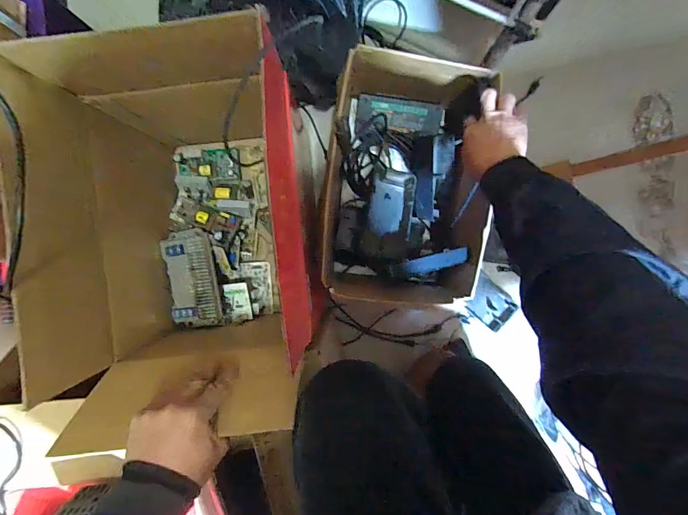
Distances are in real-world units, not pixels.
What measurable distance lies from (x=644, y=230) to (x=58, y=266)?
1.042 metres

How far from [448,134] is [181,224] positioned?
21.09 inches

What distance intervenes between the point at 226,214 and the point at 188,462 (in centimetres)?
43.3

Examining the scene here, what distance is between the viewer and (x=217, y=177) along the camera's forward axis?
720 millimetres

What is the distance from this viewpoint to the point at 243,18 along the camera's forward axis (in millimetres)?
345

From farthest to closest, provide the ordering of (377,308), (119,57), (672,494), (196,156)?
(377,308) → (196,156) → (119,57) → (672,494)

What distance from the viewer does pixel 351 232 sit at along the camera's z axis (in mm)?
694

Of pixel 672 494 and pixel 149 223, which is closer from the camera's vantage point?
pixel 672 494

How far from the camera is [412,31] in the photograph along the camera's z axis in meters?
0.730

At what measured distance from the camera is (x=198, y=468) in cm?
34.7

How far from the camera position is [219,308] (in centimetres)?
63.9

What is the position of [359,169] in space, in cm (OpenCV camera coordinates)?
(3.2, -17.8, 72.2)

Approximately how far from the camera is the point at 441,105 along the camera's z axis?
2.214 feet

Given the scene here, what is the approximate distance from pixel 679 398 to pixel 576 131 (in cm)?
78.9

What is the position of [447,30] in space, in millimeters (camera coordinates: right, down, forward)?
(207, -455, 714)

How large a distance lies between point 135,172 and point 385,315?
1.829ft

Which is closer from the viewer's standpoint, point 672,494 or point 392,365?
point 672,494

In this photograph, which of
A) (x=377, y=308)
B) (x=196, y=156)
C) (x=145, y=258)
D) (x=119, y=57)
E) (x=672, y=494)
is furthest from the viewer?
(x=377, y=308)

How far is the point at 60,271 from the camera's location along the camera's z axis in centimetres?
42.4

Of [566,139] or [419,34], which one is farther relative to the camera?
[566,139]

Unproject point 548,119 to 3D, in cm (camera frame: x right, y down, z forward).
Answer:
(49.7, -33.6, 86.9)

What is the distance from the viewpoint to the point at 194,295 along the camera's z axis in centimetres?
62.2

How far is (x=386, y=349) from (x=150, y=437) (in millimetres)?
532
